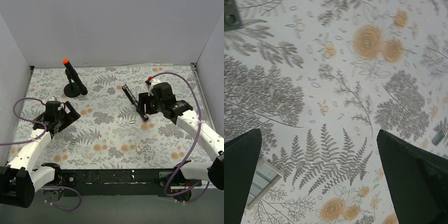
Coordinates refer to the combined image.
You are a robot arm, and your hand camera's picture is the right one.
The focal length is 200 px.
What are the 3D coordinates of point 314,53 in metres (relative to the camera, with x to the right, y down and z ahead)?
(-0.023, -0.062, 0.212)

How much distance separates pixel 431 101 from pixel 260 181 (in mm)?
277

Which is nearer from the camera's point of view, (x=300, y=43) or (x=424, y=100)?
(x=300, y=43)

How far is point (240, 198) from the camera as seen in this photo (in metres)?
0.110

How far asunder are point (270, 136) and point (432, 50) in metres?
0.252

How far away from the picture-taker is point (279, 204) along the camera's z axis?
0.248 m

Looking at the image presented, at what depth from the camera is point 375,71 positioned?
25.8cm

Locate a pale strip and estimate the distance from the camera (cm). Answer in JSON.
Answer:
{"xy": [262, 181], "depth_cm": 22.7}

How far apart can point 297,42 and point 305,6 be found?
3.6 centimetres

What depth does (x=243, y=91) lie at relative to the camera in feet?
0.618

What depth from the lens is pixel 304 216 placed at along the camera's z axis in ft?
0.898

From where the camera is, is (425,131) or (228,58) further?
(425,131)

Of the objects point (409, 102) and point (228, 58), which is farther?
point (409, 102)

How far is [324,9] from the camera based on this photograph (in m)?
0.203

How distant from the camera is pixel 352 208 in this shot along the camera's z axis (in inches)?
12.46

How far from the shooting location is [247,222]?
0.765 feet

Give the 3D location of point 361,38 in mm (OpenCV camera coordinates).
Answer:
(30, -85, 234)

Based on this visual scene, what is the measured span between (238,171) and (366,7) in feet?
0.691
